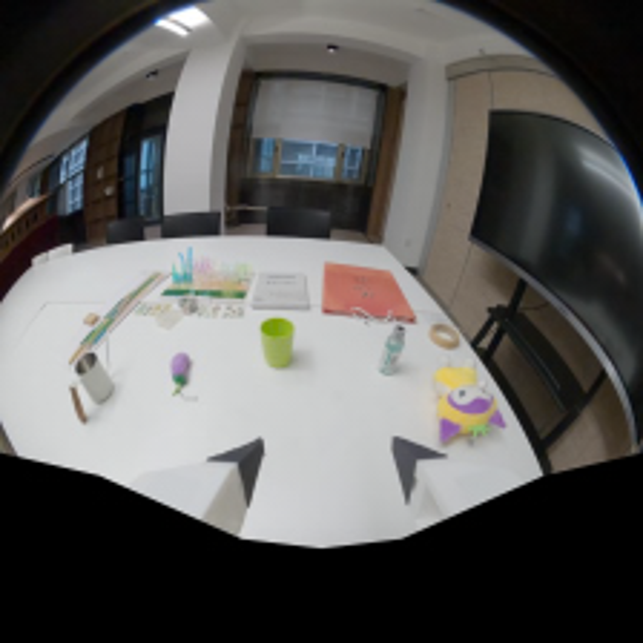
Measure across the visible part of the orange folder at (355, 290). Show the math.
True span ≈ 28.4 cm
Endpoints: (322, 287), (402, 296)
Span in the image = √((402 − 322)² + (296 − 287)²) = 81 px
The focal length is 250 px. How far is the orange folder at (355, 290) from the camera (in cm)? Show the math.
Distance = focal length × true span / span in the image = 250 × 28.4 / 81 = 87.7 cm
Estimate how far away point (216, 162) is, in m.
2.258
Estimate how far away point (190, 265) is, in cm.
79.1
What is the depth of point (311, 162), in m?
3.966
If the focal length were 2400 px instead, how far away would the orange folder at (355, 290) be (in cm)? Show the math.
Distance = focal length × true span / span in the image = 2400 × 28.4 / 81 = 841.5 cm
